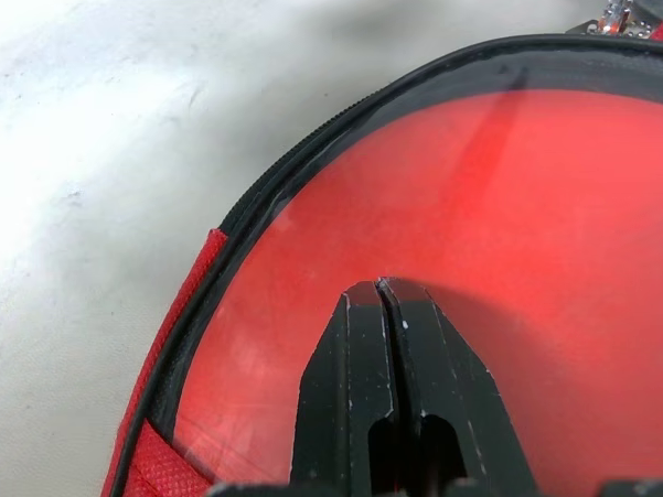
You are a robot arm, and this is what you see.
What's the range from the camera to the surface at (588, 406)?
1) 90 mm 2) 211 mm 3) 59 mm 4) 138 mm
1
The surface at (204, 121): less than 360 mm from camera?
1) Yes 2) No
1
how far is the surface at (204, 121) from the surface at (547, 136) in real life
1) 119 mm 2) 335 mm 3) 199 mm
1
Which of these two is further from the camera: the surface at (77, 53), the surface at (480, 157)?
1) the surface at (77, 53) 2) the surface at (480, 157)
1
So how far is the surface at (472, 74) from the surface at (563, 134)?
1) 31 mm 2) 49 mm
1
